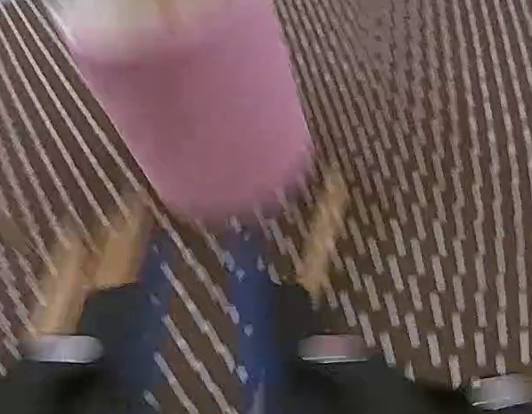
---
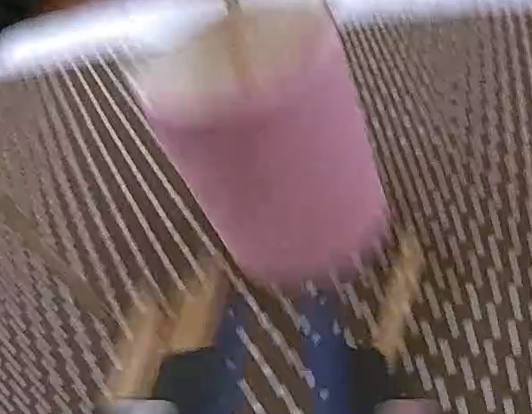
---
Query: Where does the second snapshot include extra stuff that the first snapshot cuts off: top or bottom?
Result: top
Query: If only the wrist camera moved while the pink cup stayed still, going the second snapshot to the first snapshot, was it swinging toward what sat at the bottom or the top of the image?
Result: the bottom
